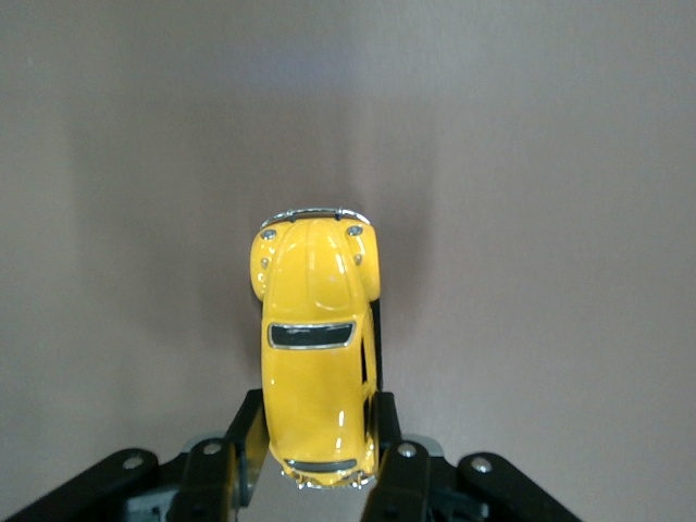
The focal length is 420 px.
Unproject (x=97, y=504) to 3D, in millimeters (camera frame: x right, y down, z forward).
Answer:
(-58, 55, 95)

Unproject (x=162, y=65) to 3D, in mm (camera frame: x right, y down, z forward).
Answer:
(-69, -72, 154)

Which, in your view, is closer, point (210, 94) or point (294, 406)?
point (294, 406)

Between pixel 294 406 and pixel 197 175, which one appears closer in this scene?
pixel 294 406

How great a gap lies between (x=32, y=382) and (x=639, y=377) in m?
0.251

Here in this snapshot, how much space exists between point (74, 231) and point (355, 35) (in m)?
0.130

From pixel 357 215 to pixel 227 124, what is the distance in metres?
0.059

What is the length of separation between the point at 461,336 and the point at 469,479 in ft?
0.237

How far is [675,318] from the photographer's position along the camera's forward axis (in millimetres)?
170

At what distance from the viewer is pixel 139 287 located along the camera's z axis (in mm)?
165

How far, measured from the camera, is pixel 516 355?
0.171 meters

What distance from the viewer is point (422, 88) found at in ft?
0.511

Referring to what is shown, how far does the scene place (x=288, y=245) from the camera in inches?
5.17

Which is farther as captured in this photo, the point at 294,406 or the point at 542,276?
the point at 542,276

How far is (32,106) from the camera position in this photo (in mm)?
155

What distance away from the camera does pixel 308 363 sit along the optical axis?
5.07 inches

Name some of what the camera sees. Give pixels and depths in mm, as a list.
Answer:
- car (315, 338): 129 mm

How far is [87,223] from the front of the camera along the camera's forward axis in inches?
6.36
